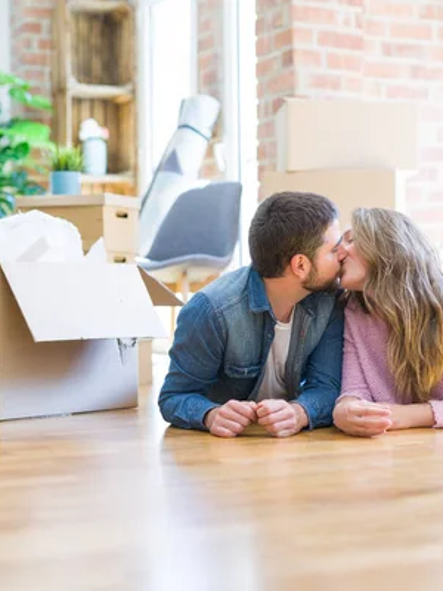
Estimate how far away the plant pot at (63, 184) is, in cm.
550.4
